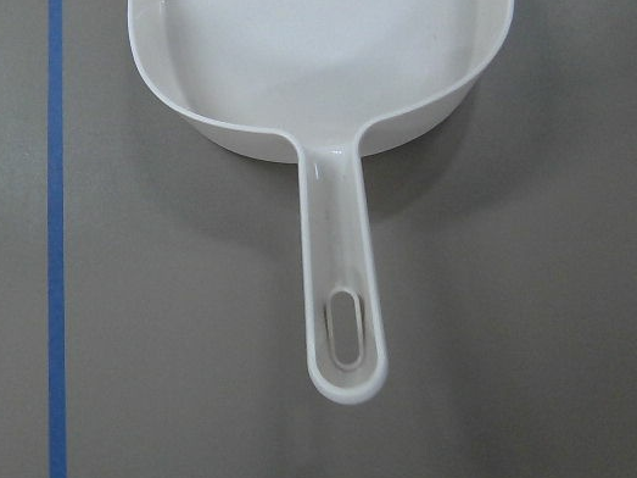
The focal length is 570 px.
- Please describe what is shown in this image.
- A white, shallow, pan-shaped object with a slotted handle rests on a grey surface, with a strip of blue running along the left side.
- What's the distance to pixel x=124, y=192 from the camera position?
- 13.9 in
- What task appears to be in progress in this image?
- No specific task is evident, although the camera may be positioned to grasp the object by its handle.
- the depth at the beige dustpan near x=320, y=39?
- 14.4 in
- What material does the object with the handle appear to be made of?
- Smooth, glossy plastic
